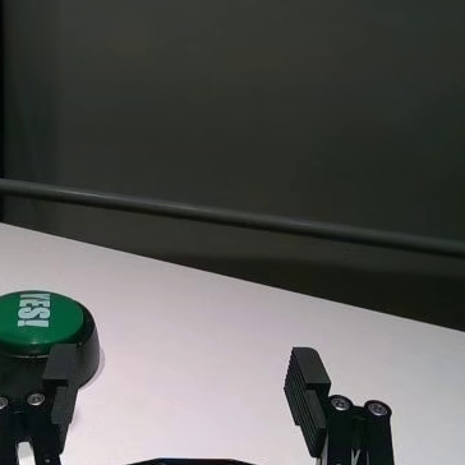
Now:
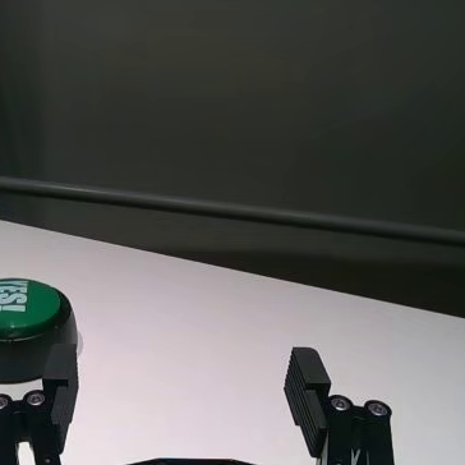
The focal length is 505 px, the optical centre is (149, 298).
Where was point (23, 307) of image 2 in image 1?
[46, 322]
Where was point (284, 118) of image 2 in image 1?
[301, 127]
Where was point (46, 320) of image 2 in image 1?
[69, 336]
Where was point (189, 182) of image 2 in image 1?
[204, 189]
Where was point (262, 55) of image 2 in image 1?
[281, 64]
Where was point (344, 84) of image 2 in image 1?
[363, 95]
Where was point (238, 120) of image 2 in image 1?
[255, 129]
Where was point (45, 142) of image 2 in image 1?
[59, 147]
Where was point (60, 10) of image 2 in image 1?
[78, 15]
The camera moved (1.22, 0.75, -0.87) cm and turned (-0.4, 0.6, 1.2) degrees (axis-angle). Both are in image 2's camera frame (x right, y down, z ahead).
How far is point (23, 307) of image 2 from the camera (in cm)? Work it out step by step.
In image 1: (46, 322)
Lens distortion: small
Without the rotation = (46, 322) rotated by (0.4, -0.6, -1.2) degrees = (41, 321)
Shift in x = 41 - 23 = 18 px
Pixels from centre = 41 - 149 = -108 px
Depth = (focal length * move right - pixels from centre * move ahead) / shift = (505 * 1.22 - (-108) * (-0.87)) / 18 = (616.1 - 93.96) / 18 = 522.14 / 18 = 29.0 cm
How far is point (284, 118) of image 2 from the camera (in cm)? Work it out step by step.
In image 1: (301, 127)
Lens distortion: small
Without the rotation = (301, 127) rotated by (0.4, -0.6, -1.2) degrees = (292, 120)
Shift in x = 292 - 284 = 8 px, too small to triangulate
Depth by eye: about 85.5 cm
